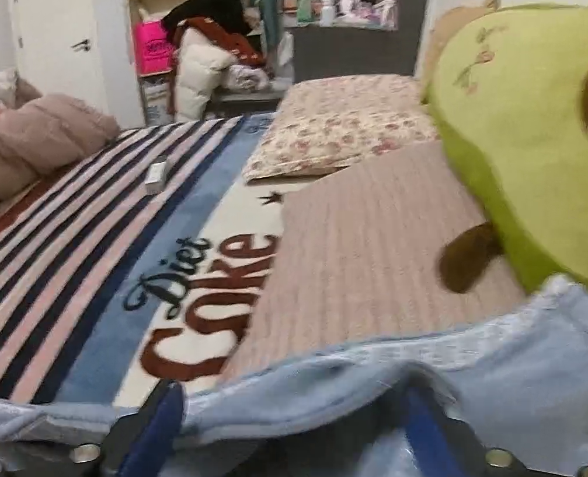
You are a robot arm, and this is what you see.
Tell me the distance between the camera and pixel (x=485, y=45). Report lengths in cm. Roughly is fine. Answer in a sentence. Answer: That's 26 cm.
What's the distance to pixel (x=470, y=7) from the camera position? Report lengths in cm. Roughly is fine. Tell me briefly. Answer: Close to 55 cm.
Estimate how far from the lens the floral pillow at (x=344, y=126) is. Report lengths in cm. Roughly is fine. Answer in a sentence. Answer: It's roughly 58 cm from the lens.
